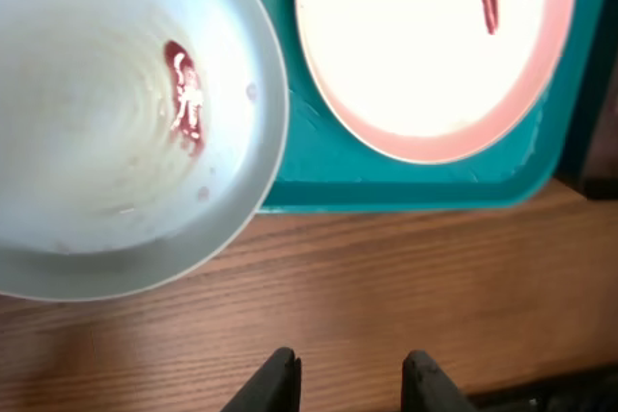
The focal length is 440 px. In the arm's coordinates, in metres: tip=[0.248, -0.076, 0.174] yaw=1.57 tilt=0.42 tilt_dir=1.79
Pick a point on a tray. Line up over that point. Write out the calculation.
Tray: pixel (339, 177)
Going straight down, the gripper lands at: (227, 173)
Offset right in the image ≈ 0.071 m
Offset up in the image ≈ -0.014 m
Image right, in the arm's axes = (cos(yaw), sin(yaw)) = (cos(1.57), sin(1.57)) = (0.001, 1.000)
Image up, in the arm's axes = (-sin(yaw), cos(yaw)) = (-1.000, 0.001)
Move = offset right × image right + offset up × image up = 0.071 × (0.001, 1.000) + (-0.014) × (-1.000, 0.001) = (0.014, 0.071) m
Target = tip + move = (0.248, -0.076) + (0.014, 0.071) = (0.262, -0.005) m
Distance to move = √(0.014² + 0.071²) = 0.072 m
Lined up already (within 0.02 m)? 0.072 ≥ 0.02, so no
